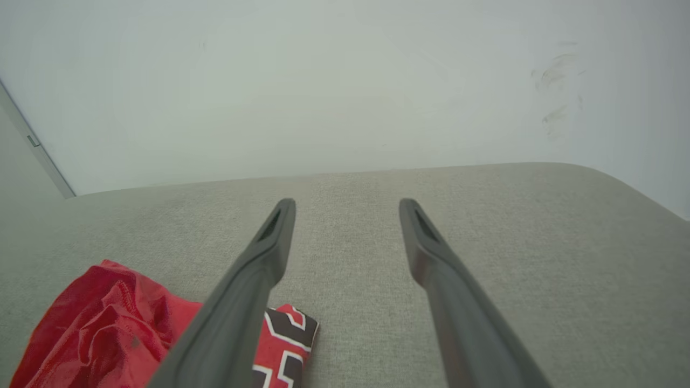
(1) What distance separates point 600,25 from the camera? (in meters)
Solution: Close to 0.470m.
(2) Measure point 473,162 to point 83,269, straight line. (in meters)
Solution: My estimate is 0.722m.
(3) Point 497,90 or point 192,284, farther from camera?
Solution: I think point 497,90.
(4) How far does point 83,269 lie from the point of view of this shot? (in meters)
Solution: Maybe 0.303m.
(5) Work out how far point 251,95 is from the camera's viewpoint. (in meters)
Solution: Somewhere near 0.621m.
